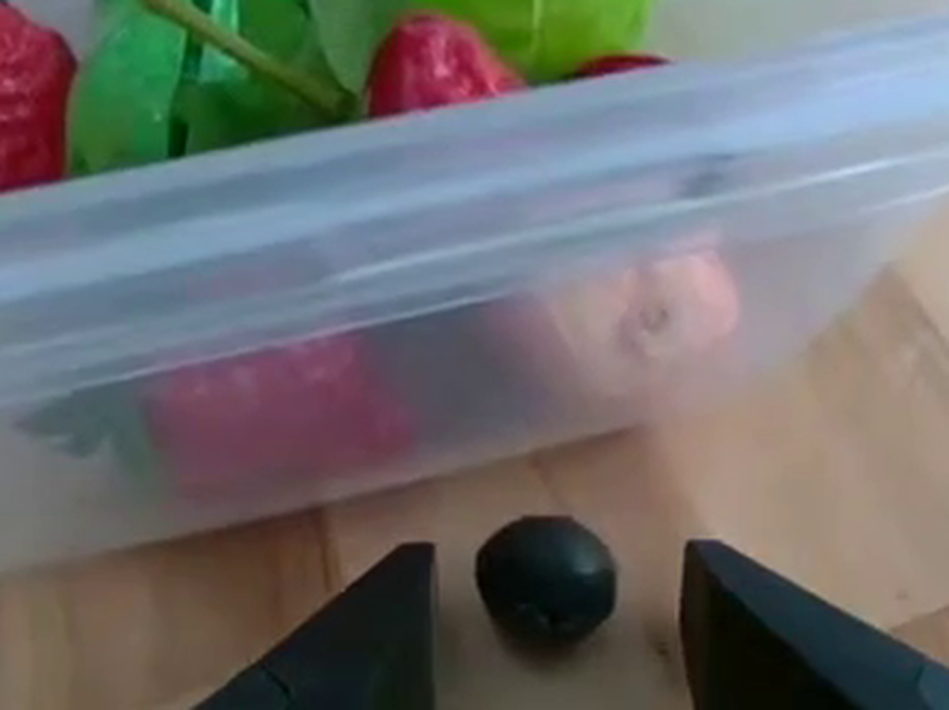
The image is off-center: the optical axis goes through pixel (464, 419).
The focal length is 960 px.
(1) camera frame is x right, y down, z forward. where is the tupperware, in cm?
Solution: (2.0, -2.2, 6.7)
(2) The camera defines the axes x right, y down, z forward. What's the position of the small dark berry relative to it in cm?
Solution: (0.7, 1.8, 10.4)
